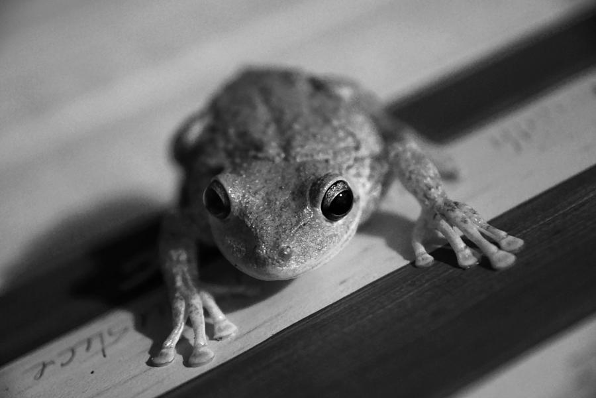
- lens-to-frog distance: 111 mm.
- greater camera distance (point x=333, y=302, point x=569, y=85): Point x=569, y=85.
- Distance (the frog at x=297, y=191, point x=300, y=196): 1 mm.
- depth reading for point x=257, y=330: 110 mm.
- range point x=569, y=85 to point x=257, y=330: 69 mm.
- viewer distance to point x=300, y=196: 110 mm.
